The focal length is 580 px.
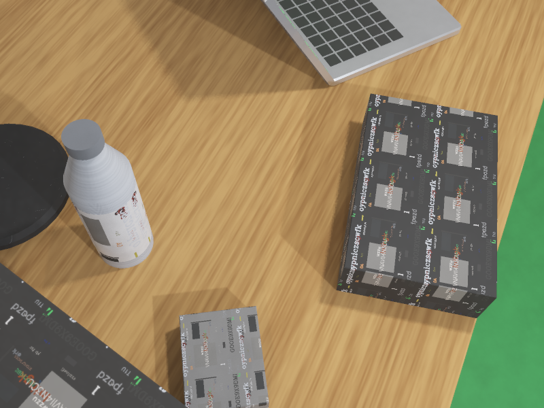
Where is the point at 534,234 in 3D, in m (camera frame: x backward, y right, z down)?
(-1.478, 0.664, 0.076)

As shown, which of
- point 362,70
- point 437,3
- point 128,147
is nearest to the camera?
point 128,147

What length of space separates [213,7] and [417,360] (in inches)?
20.55

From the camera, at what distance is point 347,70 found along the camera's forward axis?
0.721 m

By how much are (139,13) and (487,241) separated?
1.727 ft

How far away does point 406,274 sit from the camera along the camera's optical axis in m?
0.535

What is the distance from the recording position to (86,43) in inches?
29.38

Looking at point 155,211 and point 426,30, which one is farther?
point 426,30

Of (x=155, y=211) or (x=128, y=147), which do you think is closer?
(x=155, y=211)

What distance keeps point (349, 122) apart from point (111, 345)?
36.5cm

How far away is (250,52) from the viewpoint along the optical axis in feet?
2.451

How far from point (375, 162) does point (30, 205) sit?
0.358 metres

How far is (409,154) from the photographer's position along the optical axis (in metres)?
0.604

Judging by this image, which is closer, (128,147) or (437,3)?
(128,147)

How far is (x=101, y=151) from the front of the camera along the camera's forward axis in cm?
45.5

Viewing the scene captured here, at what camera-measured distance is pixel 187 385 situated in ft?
1.657

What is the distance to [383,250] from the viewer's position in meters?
0.547

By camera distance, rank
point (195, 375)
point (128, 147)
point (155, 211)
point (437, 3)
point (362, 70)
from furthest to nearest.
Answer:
point (437, 3) > point (362, 70) > point (128, 147) > point (155, 211) > point (195, 375)

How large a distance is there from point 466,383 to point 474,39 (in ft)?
2.662

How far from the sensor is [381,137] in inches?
24.17

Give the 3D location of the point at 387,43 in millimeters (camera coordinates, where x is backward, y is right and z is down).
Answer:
(-746, 147, -204)

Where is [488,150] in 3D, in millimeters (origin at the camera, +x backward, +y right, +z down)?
(-610, 226, -56)

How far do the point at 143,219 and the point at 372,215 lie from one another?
0.718 feet
